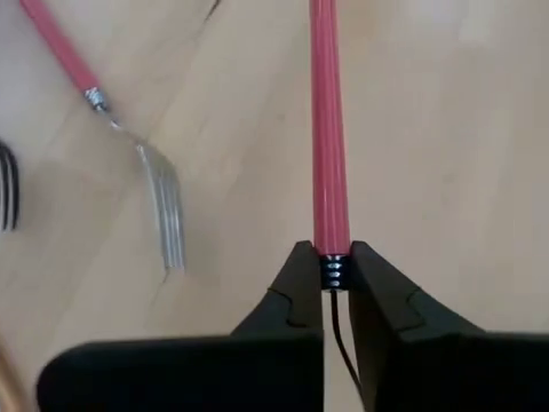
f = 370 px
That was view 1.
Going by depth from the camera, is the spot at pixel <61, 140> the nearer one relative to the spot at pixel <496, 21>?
yes
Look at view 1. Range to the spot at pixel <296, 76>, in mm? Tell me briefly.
Around 214 mm.
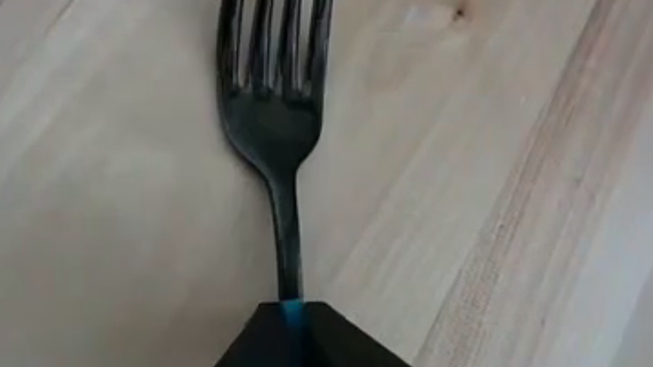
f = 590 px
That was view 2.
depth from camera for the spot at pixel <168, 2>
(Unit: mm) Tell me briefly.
Roughly 102 mm from the viewpoint.
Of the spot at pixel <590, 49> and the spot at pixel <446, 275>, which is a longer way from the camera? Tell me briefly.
the spot at pixel <590, 49>
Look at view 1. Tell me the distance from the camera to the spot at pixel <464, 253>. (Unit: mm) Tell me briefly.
Estimated at 196 mm.
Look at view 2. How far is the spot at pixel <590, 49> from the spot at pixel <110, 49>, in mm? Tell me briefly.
Roughly 105 mm.
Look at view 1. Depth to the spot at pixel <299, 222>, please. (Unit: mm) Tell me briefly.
About 195 mm.
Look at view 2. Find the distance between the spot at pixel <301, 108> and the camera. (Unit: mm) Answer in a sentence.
The depth is 107 mm.
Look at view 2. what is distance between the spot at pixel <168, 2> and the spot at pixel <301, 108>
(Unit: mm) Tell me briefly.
Best guess: 30 mm.
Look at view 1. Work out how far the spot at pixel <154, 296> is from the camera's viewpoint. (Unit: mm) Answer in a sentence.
The spot at pixel <154, 296> sits about 184 mm away.
